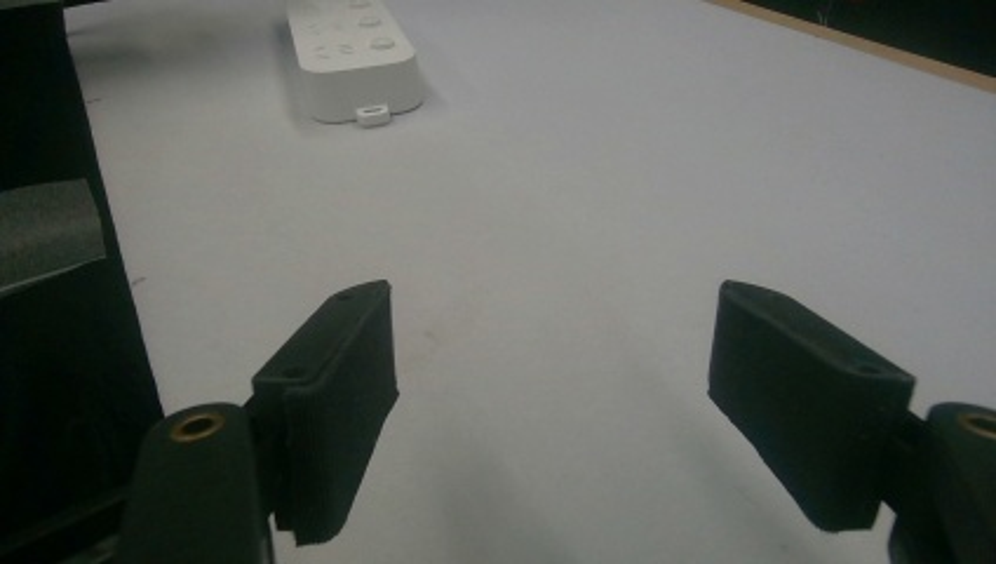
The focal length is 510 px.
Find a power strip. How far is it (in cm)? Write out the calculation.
Location: (353, 45)
Opposite edges: (297, 62), (416, 62)
Span in pixels = 416 - 297 = 119 px
Physical span ≈ 6.8 cm
Depth = focal length × physical span / span in pixels = 510 × 6.8 / 119 = 29.1 cm
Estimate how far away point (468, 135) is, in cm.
29.5
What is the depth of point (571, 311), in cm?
19.7
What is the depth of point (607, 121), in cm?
31.0
